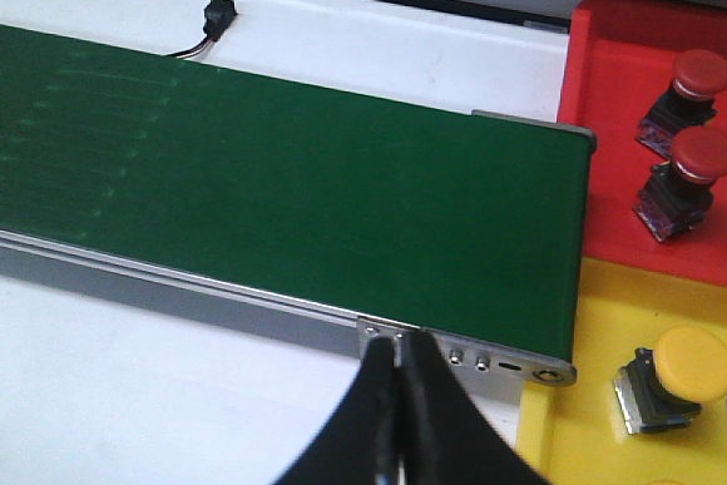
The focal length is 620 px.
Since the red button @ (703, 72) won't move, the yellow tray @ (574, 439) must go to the right in the image to meet it.
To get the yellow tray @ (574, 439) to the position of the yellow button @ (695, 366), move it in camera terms 4 cm right, 5 cm up and 6 cm back.
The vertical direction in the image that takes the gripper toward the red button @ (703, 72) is up.
